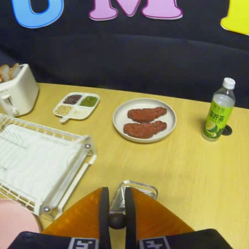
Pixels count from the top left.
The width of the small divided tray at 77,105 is 17.4 cm.
